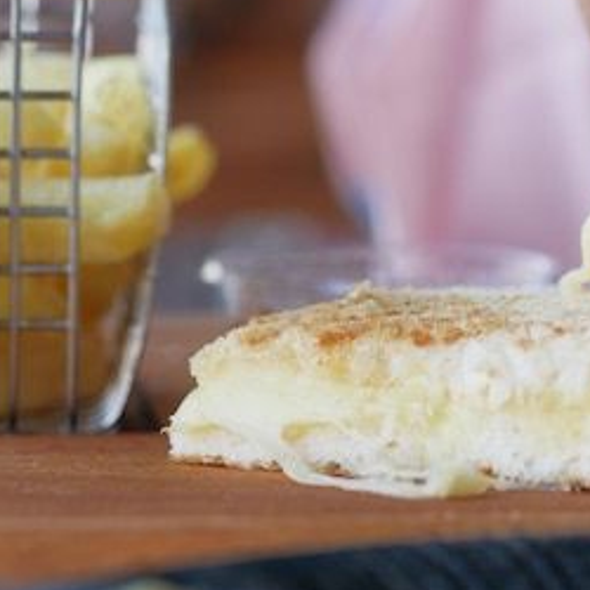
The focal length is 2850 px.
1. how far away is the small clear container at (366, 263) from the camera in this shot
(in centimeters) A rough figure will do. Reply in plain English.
The depth of the small clear container at (366, 263) is 60 cm.
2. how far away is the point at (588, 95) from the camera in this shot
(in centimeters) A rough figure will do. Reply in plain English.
The depth of the point at (588, 95) is 82 cm.
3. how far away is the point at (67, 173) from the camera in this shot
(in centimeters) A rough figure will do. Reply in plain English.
The depth of the point at (67, 173) is 50 cm.
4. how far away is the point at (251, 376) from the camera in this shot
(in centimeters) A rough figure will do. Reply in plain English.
The depth of the point at (251, 376) is 46 cm.
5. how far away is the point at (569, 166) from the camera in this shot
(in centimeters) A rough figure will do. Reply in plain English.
The depth of the point at (569, 166) is 85 cm.
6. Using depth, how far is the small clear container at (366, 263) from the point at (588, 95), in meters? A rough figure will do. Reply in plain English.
The distance of the small clear container at (366, 263) from the point at (588, 95) is about 0.23 m.
